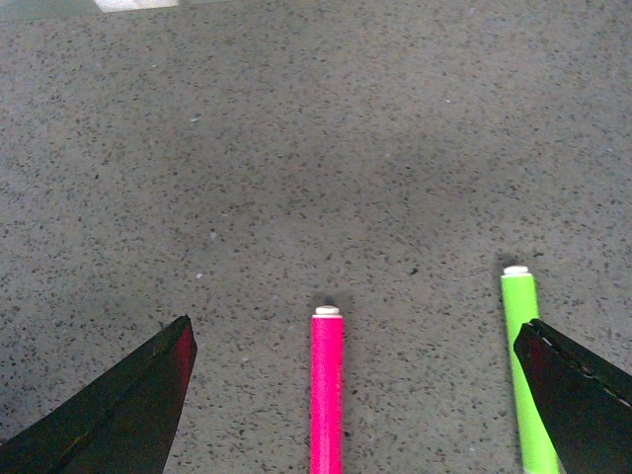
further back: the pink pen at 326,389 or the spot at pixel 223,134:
The spot at pixel 223,134.
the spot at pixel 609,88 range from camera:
22.7 centimetres.
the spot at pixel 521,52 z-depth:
23.7 centimetres.
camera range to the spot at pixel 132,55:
25.4 centimetres.
